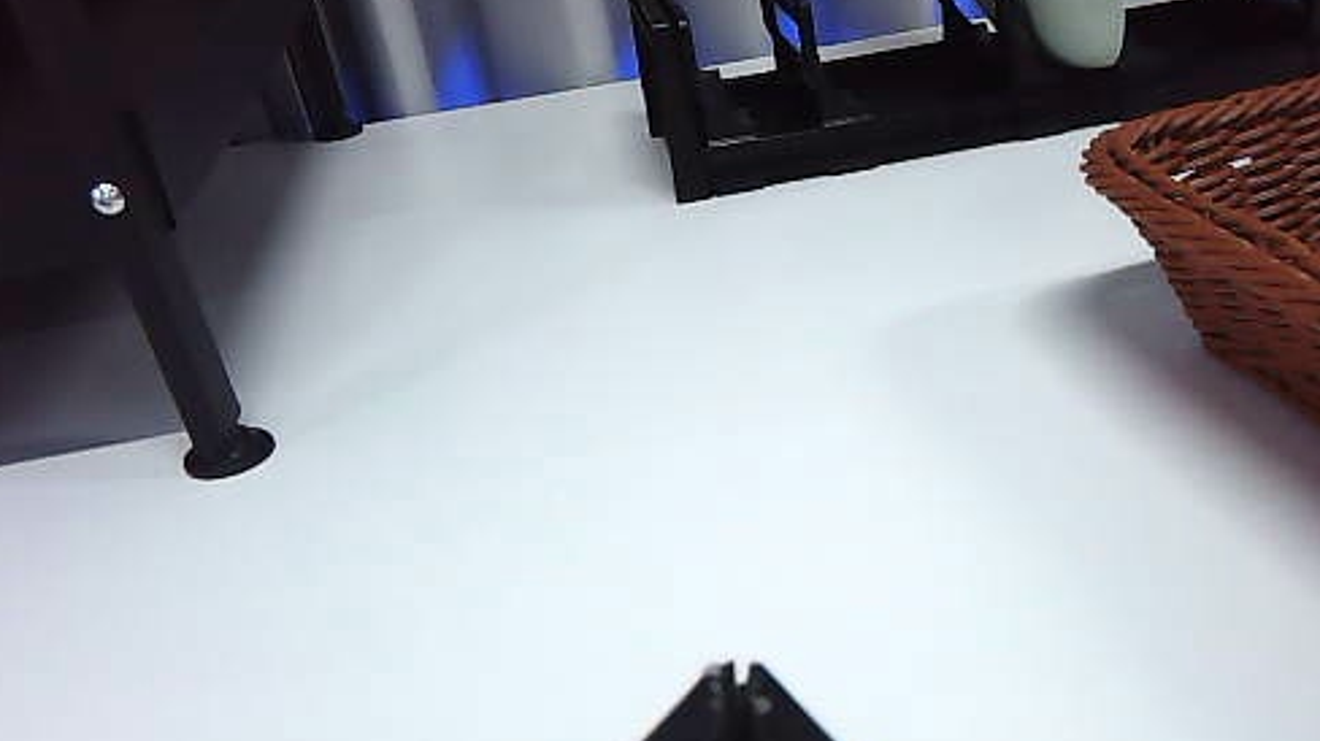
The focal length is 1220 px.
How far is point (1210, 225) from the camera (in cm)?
32.1
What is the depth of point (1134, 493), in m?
0.34
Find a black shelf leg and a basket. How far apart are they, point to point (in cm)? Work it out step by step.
Black shelf leg: pixel (225, 450), depth ≈ 39.7 cm
Basket: pixel (1302, 206), depth ≈ 40.2 cm
Difference across the image ≈ 35.8 cm
Depth difference = 40.2 - 39.7 = 0.5 cm
Straight-line distance = √(difference across the image² + depth difference²) = √(35.8² + 0.5²) = 35.8 cm
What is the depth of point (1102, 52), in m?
0.56
